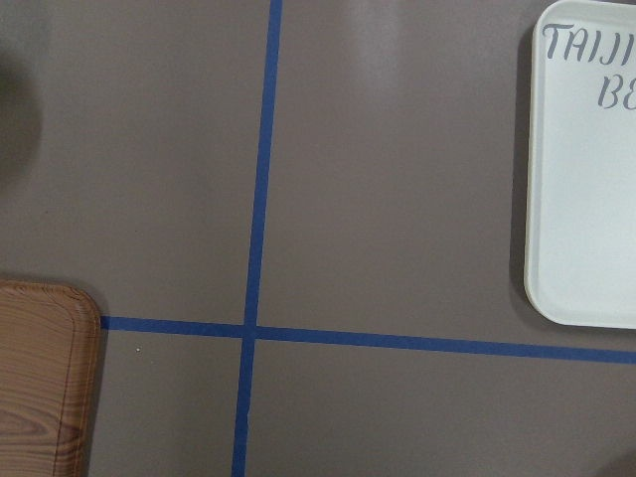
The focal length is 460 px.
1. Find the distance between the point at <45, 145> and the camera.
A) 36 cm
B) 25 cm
A) 36 cm
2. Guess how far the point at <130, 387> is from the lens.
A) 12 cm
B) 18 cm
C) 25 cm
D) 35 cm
D) 35 cm
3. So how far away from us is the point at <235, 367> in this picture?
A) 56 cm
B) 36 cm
B) 36 cm
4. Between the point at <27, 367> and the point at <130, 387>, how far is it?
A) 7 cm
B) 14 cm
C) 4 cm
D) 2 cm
A) 7 cm
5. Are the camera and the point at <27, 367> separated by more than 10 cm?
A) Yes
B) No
A) Yes
